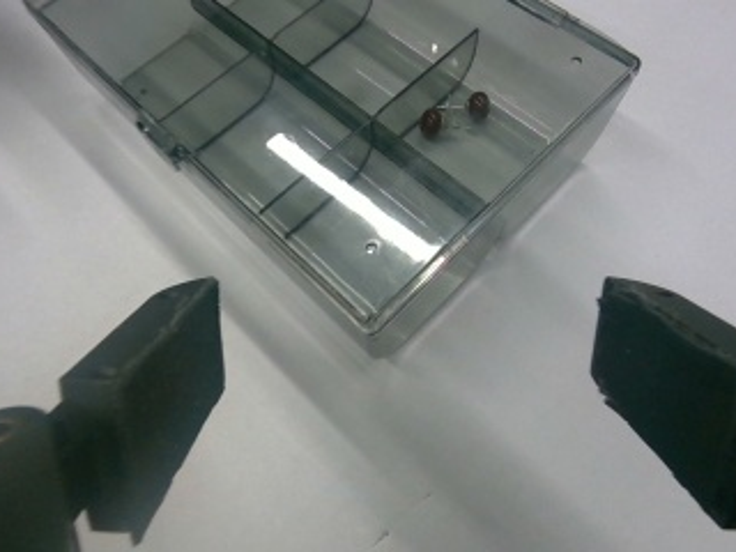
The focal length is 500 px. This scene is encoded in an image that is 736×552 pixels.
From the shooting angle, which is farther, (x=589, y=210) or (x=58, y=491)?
(x=589, y=210)

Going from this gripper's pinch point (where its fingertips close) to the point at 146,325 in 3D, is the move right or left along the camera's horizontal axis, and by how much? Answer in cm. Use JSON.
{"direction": "left", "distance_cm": 4.1}

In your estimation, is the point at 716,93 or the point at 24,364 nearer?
the point at 24,364

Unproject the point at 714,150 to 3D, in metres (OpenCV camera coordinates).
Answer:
(0.136, -0.049, 0.195)

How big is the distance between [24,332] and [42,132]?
96 mm

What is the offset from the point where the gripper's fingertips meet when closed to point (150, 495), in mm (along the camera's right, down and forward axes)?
(-38, 24, -44)

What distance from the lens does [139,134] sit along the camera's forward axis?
21.9 centimetres

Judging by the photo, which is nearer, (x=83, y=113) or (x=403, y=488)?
(x=403, y=488)

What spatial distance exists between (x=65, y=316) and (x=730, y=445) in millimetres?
205

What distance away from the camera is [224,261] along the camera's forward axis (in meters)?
0.193

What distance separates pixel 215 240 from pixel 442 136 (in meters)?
0.101

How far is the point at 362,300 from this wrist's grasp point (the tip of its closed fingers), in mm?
71

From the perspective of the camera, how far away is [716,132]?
7.82 inches

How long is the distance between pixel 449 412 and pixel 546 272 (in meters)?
0.062

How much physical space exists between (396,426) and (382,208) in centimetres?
8.2

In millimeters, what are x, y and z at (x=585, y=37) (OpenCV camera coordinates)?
(72, -80, 166)

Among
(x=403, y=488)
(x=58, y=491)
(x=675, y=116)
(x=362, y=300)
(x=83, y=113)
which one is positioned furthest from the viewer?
(x=83, y=113)

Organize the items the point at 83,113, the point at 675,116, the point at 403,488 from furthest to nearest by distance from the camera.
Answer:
the point at 83,113 → the point at 675,116 → the point at 403,488

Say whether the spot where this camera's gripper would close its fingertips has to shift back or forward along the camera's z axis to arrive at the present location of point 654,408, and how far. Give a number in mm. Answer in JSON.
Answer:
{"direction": "back", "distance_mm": 34}

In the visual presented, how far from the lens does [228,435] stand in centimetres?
16.8

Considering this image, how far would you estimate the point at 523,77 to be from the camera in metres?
0.215

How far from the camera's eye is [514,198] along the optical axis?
0.485 ft

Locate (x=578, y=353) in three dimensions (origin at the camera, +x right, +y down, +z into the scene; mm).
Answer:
(71, 26, 170)

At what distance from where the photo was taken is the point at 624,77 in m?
0.156

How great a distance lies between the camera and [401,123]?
0.198 m

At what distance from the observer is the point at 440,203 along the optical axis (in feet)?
0.638

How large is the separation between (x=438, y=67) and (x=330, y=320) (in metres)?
0.105
